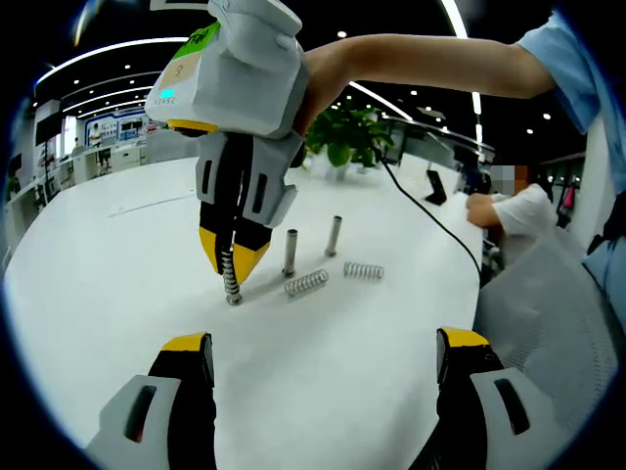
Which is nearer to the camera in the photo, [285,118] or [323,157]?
[285,118]

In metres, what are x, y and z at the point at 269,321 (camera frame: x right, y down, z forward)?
(-0.050, 0.080, 0.184)

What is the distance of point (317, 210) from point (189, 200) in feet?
0.971

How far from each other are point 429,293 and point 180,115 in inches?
12.47

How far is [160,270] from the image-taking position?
0.202 metres

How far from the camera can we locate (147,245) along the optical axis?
0.769ft

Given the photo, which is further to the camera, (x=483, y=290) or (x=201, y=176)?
(x=483, y=290)

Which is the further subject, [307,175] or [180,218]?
[307,175]

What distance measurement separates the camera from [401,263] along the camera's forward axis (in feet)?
1.033

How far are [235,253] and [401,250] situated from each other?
0.951ft

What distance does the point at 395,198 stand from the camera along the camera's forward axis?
2.229 feet

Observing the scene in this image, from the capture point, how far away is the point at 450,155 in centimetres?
446.6

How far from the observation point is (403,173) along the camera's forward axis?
138.3cm

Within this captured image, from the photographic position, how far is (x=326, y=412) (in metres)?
0.113

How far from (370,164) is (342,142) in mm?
138

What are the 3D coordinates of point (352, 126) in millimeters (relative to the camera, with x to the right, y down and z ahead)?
(97, -350, 583)

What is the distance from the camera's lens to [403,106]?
472.6cm

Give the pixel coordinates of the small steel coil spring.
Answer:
(230, 273)
